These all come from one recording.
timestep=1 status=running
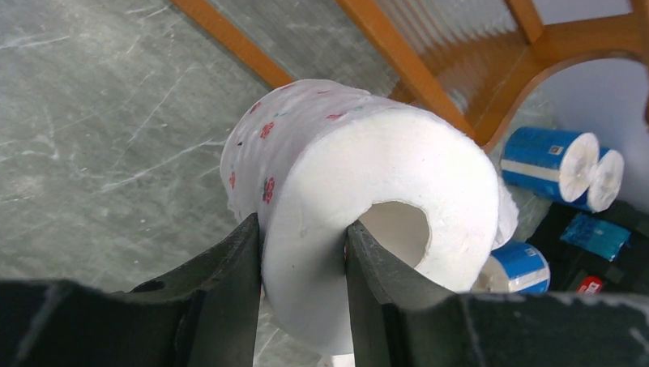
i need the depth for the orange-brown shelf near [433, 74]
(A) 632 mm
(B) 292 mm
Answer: (B)
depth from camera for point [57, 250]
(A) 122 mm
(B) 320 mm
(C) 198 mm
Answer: (B)
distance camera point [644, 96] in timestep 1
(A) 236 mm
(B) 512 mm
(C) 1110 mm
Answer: (B)
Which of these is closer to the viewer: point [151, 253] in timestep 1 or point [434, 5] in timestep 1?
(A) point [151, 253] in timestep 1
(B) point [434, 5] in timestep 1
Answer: (B)
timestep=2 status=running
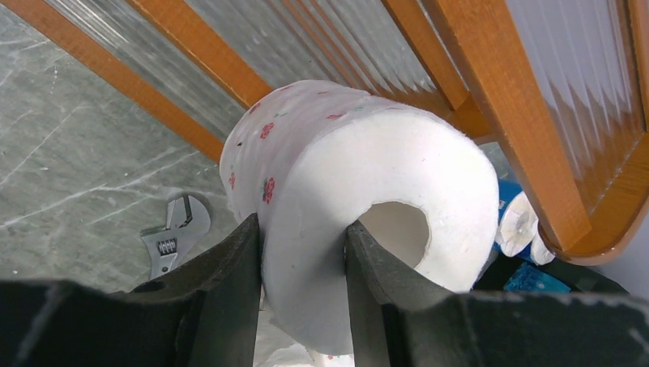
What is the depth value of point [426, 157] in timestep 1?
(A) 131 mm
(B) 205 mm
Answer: (A)
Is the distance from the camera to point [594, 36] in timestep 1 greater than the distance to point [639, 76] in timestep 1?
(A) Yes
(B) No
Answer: (B)
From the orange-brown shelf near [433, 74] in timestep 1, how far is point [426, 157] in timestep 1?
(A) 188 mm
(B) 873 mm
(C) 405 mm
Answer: (A)
